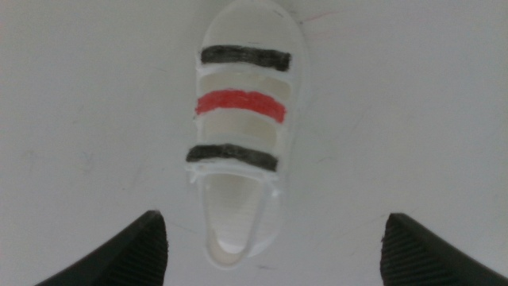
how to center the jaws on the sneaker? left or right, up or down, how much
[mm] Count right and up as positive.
-11, +26
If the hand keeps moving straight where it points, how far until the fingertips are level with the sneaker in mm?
39
